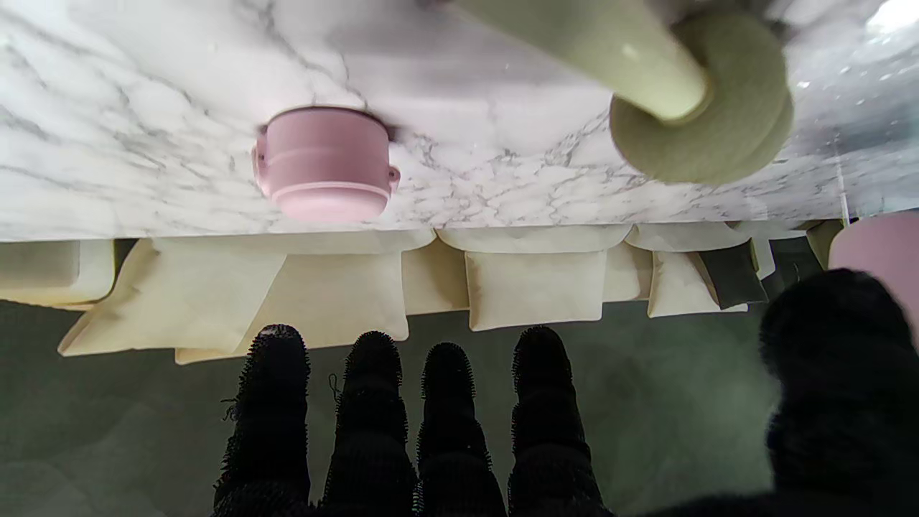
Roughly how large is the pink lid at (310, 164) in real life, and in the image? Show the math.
Actual span ≈ 7.0 cm
Opposite edges: (253, 164), (389, 164)
Apparent span = 389 - 253 = 136 px
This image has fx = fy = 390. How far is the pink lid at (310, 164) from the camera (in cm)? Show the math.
Distance from the camera = focal length · actual span / apparent span = 390 · 7.0 / 136 = 20.1 cm
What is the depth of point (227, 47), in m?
0.142
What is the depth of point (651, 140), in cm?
15.0
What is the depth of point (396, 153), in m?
0.261
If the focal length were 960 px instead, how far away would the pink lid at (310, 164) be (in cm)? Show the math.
Distance from the camera = focal length · actual span / apparent span = 960 · 7.0 / 136 = 49.4 cm
